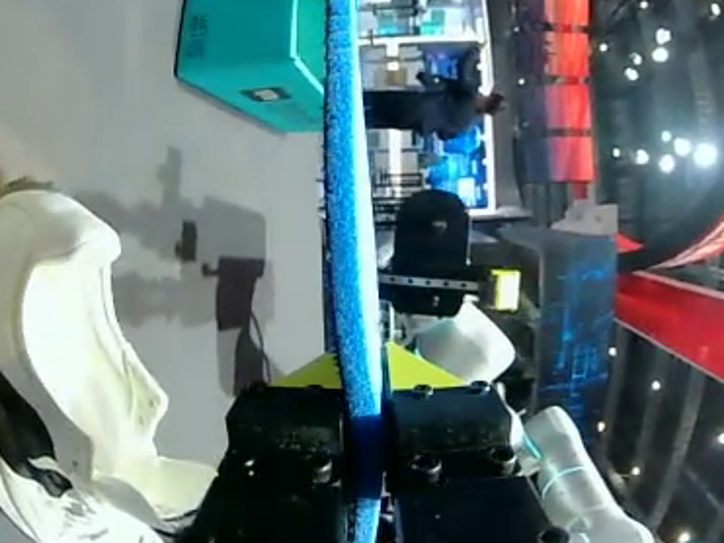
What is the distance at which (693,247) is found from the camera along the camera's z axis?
11.419 feet

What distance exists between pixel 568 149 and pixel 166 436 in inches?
228.86

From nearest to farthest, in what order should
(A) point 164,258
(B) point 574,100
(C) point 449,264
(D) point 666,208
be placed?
(C) point 449,264
(A) point 164,258
(D) point 666,208
(B) point 574,100

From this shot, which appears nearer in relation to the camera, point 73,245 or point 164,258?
point 73,245

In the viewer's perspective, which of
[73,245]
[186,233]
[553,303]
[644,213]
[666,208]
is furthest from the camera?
[644,213]

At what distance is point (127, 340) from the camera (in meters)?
0.34

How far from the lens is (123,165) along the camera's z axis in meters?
0.33

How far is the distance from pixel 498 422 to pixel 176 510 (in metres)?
0.20

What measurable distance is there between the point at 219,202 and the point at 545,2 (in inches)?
238.93

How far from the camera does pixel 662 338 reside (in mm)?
3593

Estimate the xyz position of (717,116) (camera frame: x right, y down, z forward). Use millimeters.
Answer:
(3804, -1455, 2957)

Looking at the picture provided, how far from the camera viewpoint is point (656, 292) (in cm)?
382.7

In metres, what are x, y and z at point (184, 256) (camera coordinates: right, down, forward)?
(-0.202, -0.010, 0.440)

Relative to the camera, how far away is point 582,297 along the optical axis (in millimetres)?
2427

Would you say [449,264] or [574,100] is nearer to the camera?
[449,264]

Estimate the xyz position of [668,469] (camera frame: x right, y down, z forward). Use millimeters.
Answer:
(3595, 2670, 3602)

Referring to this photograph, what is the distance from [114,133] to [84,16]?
4.29 inches

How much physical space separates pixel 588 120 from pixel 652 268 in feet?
7.46

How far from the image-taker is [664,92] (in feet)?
12.04

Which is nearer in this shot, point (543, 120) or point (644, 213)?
point (644, 213)

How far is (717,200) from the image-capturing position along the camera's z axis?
3127mm

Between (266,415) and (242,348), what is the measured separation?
0.54m

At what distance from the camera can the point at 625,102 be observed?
438.9 cm
